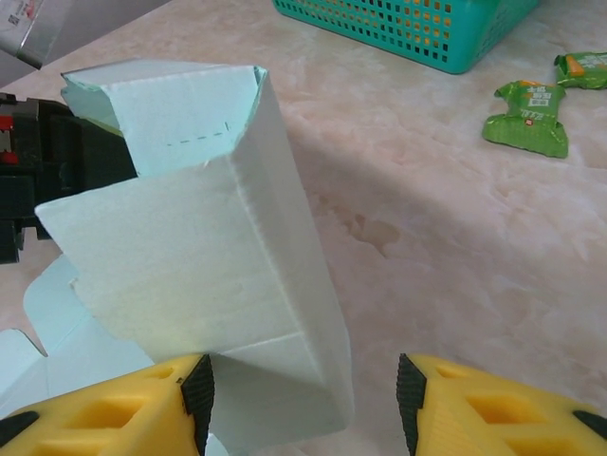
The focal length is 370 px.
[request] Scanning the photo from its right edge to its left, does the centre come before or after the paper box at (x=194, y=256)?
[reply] Before.
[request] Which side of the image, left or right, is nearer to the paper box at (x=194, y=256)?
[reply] Left.
